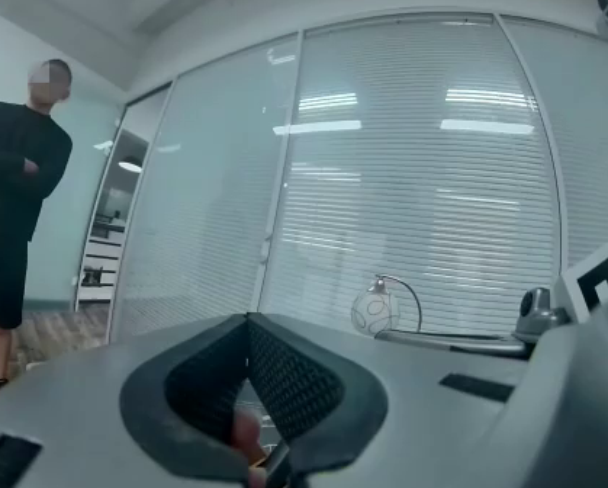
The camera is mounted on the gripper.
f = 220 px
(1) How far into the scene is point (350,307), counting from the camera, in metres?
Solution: 0.806 m.
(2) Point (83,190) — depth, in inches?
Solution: 56.0 in.
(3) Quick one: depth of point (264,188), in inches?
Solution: 36.6 in.
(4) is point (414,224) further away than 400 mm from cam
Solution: Yes.
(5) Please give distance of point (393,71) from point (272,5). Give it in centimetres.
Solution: 112.4 cm.
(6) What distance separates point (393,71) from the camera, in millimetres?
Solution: 806 mm.
